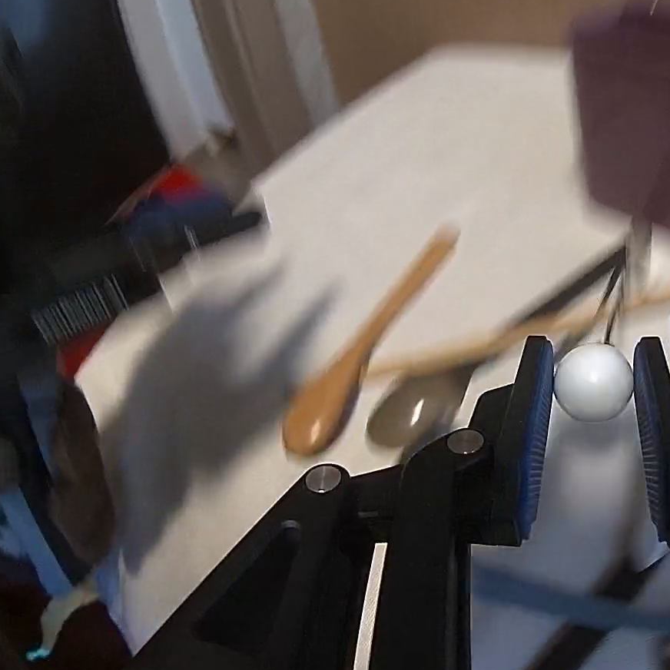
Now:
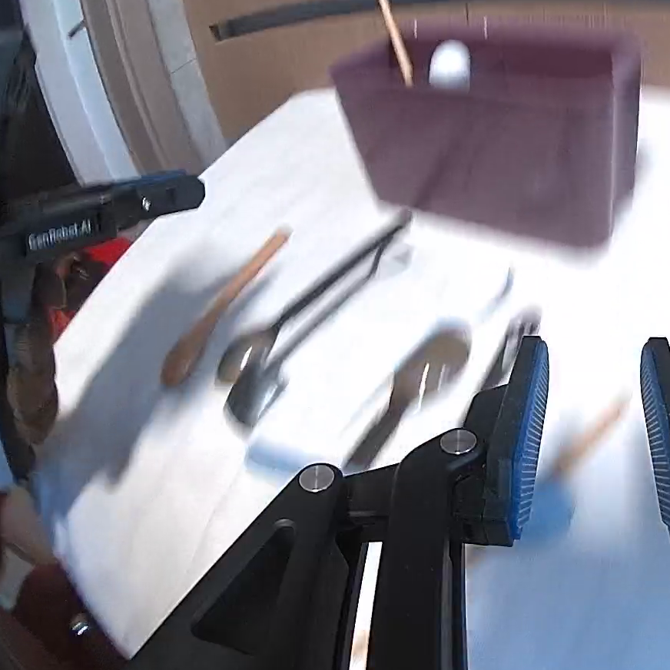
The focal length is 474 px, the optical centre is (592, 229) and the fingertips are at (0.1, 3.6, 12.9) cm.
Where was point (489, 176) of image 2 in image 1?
out of view
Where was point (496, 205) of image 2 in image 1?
out of view
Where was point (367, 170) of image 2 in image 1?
[587, 163]
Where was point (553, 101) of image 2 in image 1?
out of view
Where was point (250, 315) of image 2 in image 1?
[417, 351]
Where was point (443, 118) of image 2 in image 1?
out of view
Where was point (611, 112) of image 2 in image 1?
out of view
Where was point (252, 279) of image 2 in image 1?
[410, 298]
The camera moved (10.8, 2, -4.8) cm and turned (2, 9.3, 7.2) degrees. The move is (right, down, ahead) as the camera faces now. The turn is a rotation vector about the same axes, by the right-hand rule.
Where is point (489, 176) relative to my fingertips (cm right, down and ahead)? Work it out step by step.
In image 1: out of view, so can't triangulate
Depth: about 25.2 cm
Right of the camera = (x - centre x) * depth / focal length = (489 - 592) * 25.2 / 474 = -5.5 cm
Down from the camera = (y - centre y) * depth / focal length = (176 - 229) * 25.2 / 474 = -2.8 cm
From the fingertips = (right, down, depth) - fingertips = (-5.5, -2.8, 25.2) - (0.1, 3.6, 12.9) = (-5.6, -6.4, 12.3) cm
If I closed now, would that point be between the fingertips? no
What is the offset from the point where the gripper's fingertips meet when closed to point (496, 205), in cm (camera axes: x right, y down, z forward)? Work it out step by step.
In image 1: out of view, so can't triangulate
Depth: about 26.5 cm
Right of the camera = (x - centre x) * depth / focal length = (496 - 592) * 26.5 / 474 = -5.4 cm
Down from the camera = (y - centre y) * depth / focal length = (205 - 229) * 26.5 / 474 = -1.3 cm
From the fingertips = (right, down, depth) - fingertips = (-5.4, -1.3, 26.5) - (0.1, 3.6, 12.9) = (-5.5, -4.9, 13.6) cm
If I closed now, would that point be between the fingertips? no
